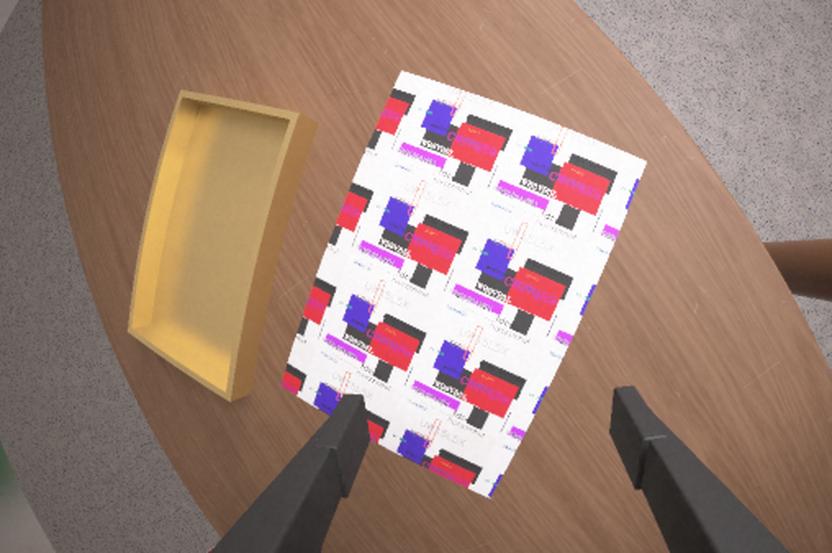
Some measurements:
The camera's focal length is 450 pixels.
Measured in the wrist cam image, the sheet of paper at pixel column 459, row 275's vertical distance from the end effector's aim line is 0.2 centimetres up.
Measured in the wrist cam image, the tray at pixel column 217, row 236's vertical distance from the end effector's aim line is 2.7 centimetres up.
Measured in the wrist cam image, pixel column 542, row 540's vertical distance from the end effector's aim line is 22.1 centimetres down.
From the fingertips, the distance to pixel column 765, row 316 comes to 26.7 centimetres.
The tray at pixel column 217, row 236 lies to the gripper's left.
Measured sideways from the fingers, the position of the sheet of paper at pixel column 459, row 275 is 2.0 centimetres to the left.
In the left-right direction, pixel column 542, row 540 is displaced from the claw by 5.0 centimetres to the right.
